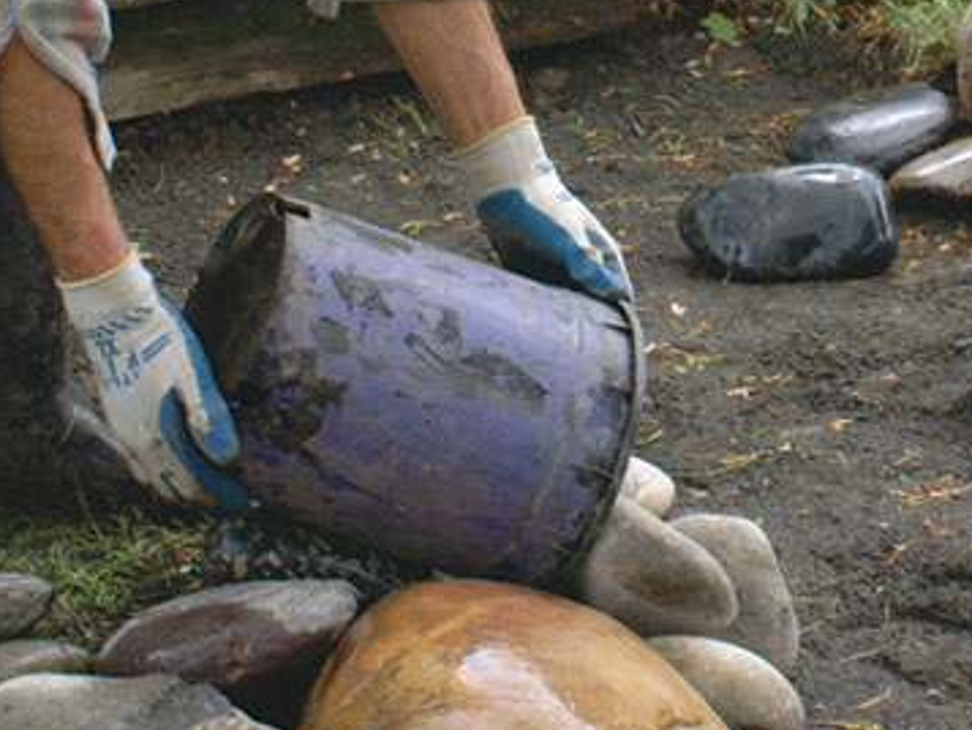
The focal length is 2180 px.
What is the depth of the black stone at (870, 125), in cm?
399.2
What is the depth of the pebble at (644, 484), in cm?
275.2
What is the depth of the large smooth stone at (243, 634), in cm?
229.1
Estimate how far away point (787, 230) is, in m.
3.604
